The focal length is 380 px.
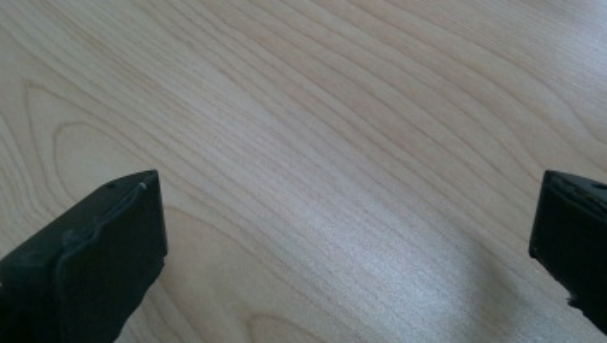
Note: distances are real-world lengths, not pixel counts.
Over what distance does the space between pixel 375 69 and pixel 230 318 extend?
10.2cm

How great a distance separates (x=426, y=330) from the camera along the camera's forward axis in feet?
0.333

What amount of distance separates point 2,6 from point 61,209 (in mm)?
120

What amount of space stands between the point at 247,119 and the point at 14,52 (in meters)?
0.109

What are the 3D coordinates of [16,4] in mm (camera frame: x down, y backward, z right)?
(-78, -174, -133)

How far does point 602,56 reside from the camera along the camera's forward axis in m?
0.143

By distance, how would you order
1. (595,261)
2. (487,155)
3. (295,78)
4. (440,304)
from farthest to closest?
1. (295,78)
2. (487,155)
3. (440,304)
4. (595,261)

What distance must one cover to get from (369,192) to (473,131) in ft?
0.145

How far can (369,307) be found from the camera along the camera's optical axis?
105 millimetres

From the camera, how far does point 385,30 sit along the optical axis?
155 millimetres

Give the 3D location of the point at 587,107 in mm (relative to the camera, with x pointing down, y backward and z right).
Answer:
(-23, -132, 103)

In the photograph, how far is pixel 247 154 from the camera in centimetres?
13.0

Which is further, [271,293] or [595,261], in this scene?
[271,293]

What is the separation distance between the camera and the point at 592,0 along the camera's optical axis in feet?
0.519

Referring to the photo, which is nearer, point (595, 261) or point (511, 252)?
point (595, 261)

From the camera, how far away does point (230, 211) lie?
0.395 feet

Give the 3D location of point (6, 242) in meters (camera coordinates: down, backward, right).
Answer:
(0.022, -0.119, -0.093)

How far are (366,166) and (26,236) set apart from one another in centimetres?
11.0

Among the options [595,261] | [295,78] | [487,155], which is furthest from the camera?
[295,78]

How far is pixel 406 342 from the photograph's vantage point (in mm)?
100

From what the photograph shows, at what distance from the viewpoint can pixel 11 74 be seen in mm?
153

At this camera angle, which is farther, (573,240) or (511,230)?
(511,230)

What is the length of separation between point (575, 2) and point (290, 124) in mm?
139
